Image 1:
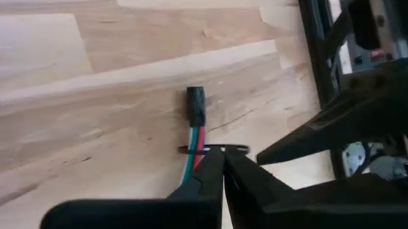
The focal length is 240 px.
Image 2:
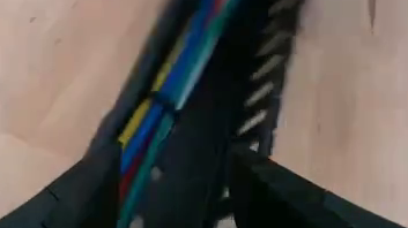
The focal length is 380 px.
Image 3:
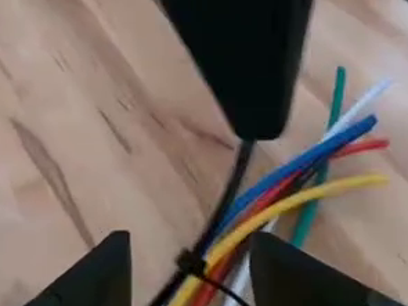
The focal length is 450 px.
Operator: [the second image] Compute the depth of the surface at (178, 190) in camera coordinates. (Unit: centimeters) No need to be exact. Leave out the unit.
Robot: 16
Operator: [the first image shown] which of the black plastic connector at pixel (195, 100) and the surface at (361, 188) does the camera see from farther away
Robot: black plastic connector at pixel (195, 100)
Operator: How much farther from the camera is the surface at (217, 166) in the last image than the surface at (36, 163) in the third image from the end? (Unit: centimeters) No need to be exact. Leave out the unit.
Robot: 7
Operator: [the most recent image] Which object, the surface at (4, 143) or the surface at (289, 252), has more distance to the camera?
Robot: surface at (4, 143)
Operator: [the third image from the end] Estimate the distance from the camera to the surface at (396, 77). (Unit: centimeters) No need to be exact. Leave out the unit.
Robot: 10
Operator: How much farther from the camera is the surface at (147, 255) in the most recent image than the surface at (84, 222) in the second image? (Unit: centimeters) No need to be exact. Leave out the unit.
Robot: 12
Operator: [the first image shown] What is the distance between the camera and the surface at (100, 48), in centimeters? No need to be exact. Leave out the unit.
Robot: 17
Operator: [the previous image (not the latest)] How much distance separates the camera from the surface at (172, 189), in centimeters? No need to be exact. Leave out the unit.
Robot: 16
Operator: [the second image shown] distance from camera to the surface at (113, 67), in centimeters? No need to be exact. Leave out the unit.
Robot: 19
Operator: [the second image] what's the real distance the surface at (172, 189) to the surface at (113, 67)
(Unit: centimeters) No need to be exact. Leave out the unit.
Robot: 7
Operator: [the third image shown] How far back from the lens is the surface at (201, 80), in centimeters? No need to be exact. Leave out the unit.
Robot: 26
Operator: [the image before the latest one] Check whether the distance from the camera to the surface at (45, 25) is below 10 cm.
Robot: No.
